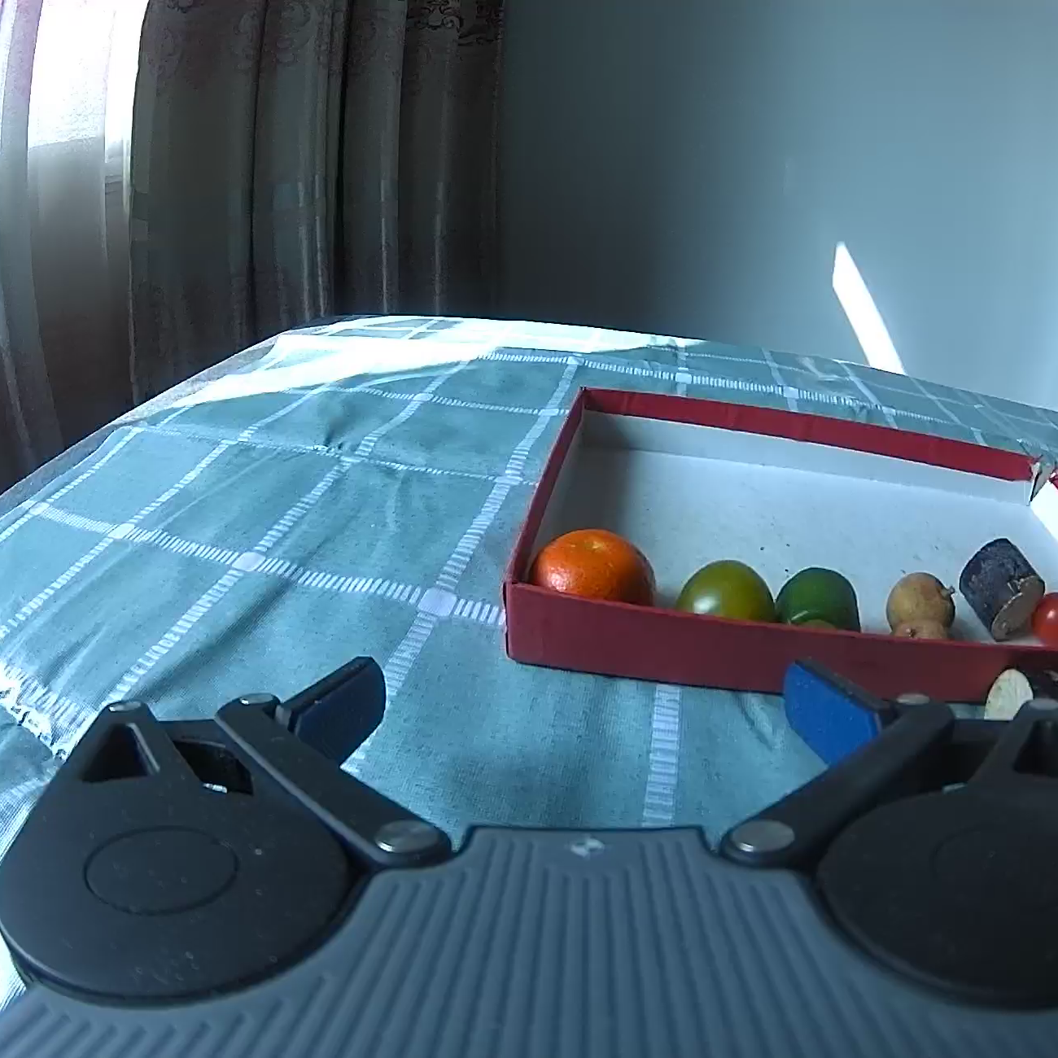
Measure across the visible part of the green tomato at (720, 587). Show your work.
Physical size ~ 2.9 cm
Endpoints: (686, 582), (770, 595)
Size in pixels = sqrt((770 - 686)**2 + (595 - 582)**2) = 85 px
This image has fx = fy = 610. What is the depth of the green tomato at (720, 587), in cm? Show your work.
Depth = focal length * physical size / size in pixels = 610 * 2.9 / 85 = 20.8 cm
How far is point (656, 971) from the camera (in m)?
0.042
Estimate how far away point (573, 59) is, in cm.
99.6
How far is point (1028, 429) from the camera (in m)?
0.506
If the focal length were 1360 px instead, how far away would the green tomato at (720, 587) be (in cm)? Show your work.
Depth = focal length * physical size / size in pixels = 1360 * 2.9 / 85 = 46.4 cm
